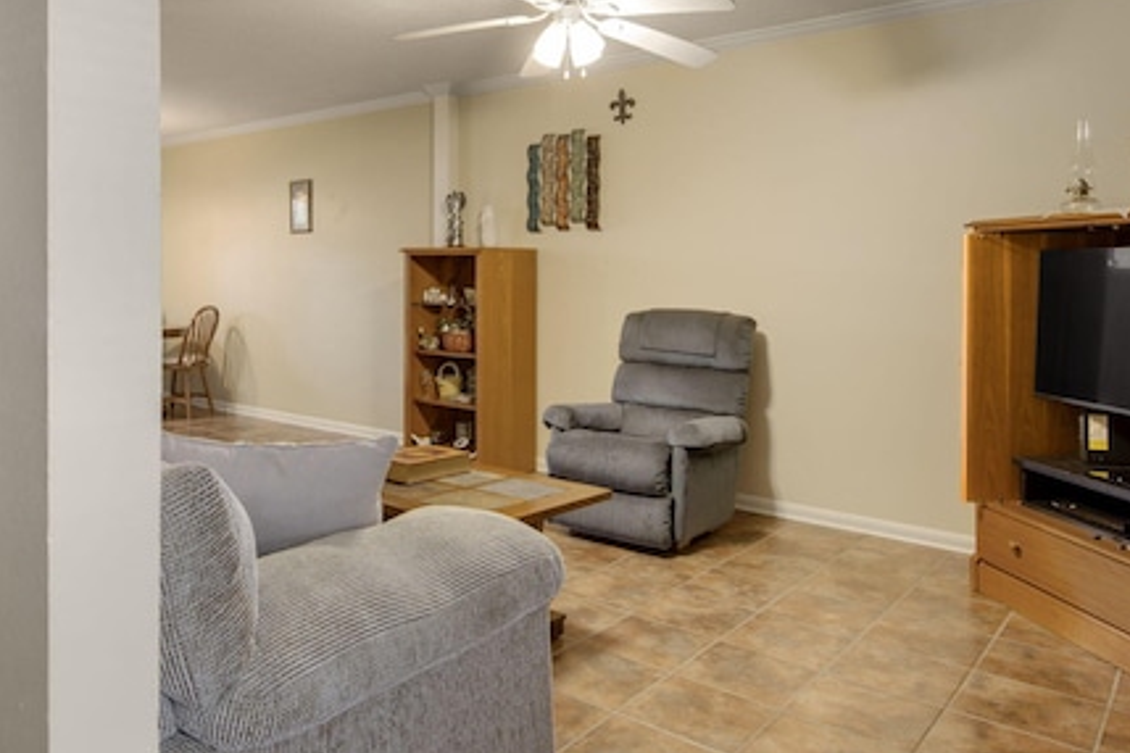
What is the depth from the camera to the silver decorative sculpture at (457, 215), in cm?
567.6
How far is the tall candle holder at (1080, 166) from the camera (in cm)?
331.1
